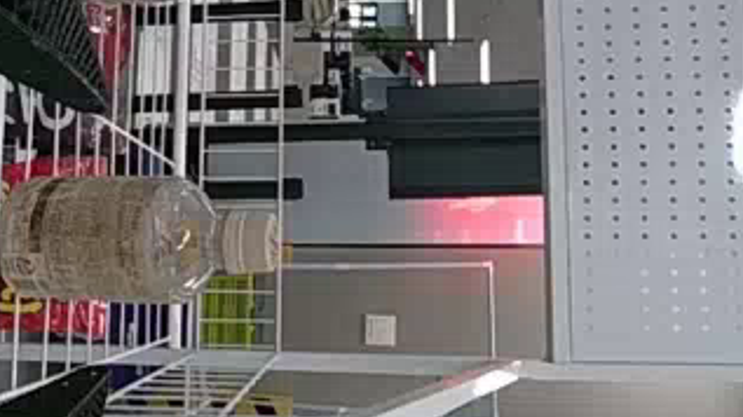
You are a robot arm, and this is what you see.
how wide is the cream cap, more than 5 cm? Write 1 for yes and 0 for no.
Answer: 0
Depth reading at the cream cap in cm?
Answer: 23.7
